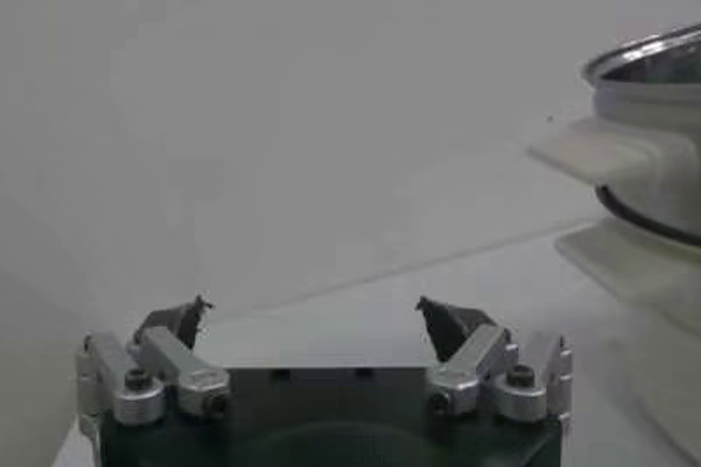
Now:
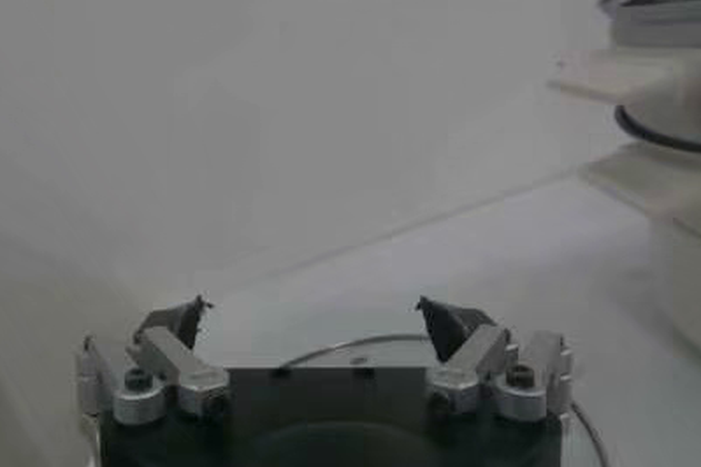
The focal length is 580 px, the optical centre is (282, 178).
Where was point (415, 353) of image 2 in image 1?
hidden
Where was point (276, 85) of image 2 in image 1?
[260, 121]
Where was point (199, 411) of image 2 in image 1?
on the gripper
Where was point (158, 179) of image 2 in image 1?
[133, 209]
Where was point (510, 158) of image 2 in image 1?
[493, 211]
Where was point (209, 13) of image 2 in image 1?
[196, 44]
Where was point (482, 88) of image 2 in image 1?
[468, 138]
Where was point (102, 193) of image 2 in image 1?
[74, 219]
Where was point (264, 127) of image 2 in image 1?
[244, 163]
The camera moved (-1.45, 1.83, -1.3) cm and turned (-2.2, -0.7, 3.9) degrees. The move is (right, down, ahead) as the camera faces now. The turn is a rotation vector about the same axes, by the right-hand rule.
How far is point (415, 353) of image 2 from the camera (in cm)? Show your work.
In image 1: hidden, so can't triangulate
Estimated depth: about 44.4 cm
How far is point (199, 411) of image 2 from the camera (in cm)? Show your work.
In image 1: it moves with the camera, so can't triangulate
Estimated depth: about 14.2 cm
